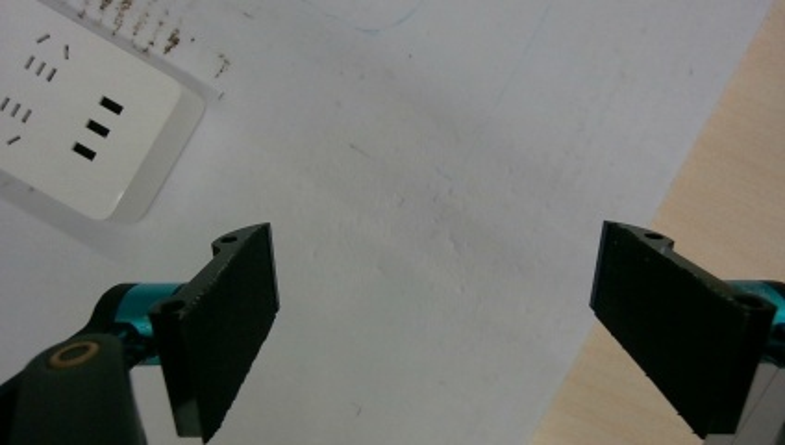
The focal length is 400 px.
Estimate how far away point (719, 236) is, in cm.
25.7
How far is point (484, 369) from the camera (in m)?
0.244
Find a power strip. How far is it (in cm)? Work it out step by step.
Pixel: (99, 115)
Edge pixels: (31, 184), (110, 43)
Size in pixels = sqrt((110 - 31)^2 + (184 - 43)^2) = 162 px
Actual size: about 8.4 cm
Distance = focal length * actual size / size in pixels = 400 * 8.4 / 162 = 20.7 cm
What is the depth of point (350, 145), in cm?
24.2
